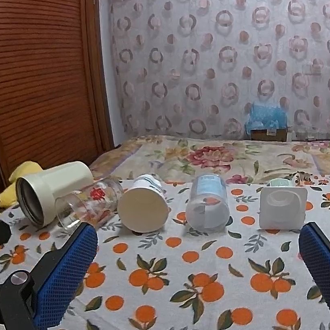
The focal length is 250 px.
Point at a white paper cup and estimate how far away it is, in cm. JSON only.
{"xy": [144, 202], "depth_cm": 32.8}
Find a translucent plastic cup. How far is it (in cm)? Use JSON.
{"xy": [208, 202], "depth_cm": 32.1}
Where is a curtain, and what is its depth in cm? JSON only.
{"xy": [232, 53], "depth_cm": 201.7}
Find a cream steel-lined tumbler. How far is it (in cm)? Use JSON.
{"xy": [50, 192], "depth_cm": 34.0}
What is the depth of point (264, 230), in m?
0.323
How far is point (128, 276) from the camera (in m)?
0.260
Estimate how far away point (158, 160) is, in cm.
131.8
